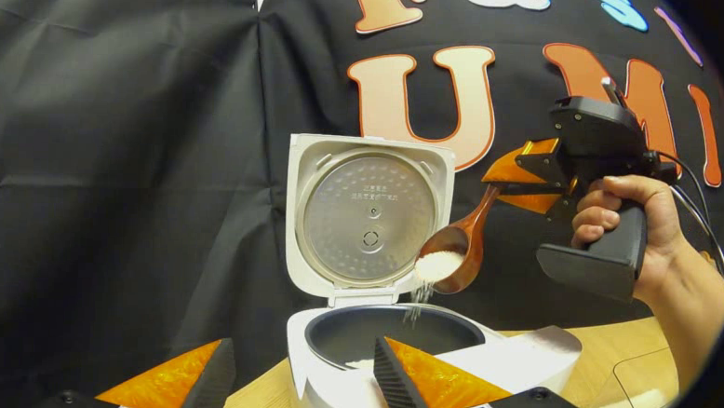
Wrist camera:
Question: Work out how far pixel (208, 213) is from the camera's viewpoint. Roughly is fine.
Answer: 600 mm

Question: Work out how far pixel (475, 39) is from the camera's viewpoint. Roughly is fine.
Answer: 531 mm

Question: Work out how far pixel (382, 229) is from the camera's viewpoint. Roughly is fine.
Answer: 418 mm

Question: Work out how far pixel (192, 102) is from the camera's viewpoint. Roughly is fine.
Answer: 578 mm

Question: Work out how far pixel (299, 245) is from the camera's viewpoint. Roughly is fine.
Answer: 386 mm

Question: Work out how far pixel (80, 304) is from the camera's viewpoint. Roughly is fine.
Answer: 321 mm

Question: does pixel (311, 286) sit further than 660 mm away from the lens
(Y/N)
Answer: N

